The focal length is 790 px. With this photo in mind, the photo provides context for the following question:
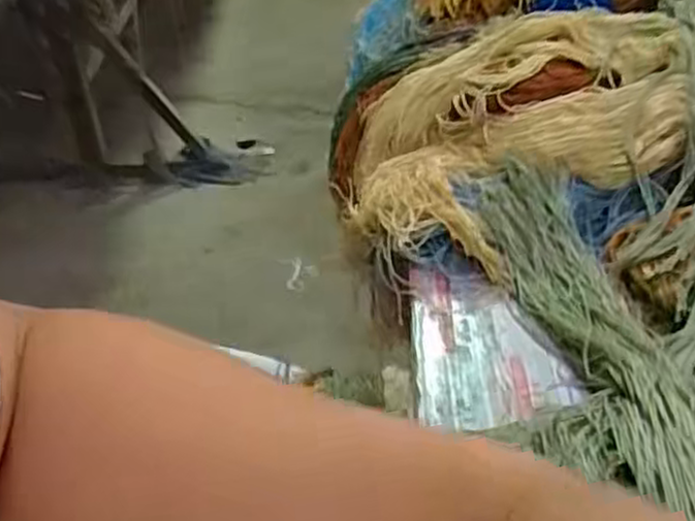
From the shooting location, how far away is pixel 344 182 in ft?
2.13

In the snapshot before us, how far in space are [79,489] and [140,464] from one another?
0.111 ft

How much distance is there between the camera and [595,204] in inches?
22.34

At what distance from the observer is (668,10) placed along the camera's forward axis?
0.65m

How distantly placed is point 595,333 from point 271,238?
119.2 centimetres

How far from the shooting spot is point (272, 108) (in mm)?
2002

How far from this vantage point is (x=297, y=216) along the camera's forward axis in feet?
5.30

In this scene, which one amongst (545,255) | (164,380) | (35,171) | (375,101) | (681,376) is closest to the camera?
(164,380)

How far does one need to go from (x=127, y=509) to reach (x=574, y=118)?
417mm

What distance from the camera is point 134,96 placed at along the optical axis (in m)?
1.69

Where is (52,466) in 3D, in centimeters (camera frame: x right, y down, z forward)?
(-11.6, 8.1, 30.7)

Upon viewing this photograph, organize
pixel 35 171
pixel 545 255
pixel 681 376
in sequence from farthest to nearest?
pixel 35 171, pixel 545 255, pixel 681 376

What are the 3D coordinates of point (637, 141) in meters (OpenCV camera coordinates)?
(0.200, -0.082, 0.557)

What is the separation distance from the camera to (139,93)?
1672 mm

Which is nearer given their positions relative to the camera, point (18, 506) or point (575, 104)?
point (18, 506)

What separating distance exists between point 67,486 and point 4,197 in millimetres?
1669

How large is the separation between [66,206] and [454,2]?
50.43 inches

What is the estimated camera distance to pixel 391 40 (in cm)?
79.1

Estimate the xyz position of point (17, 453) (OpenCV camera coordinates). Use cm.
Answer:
(-13.1, 7.7, 30.8)

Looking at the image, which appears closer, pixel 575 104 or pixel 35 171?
pixel 575 104

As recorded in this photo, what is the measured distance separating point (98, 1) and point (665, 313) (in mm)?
1333

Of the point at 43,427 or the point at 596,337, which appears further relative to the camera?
the point at 596,337

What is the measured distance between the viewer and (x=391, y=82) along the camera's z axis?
661 mm
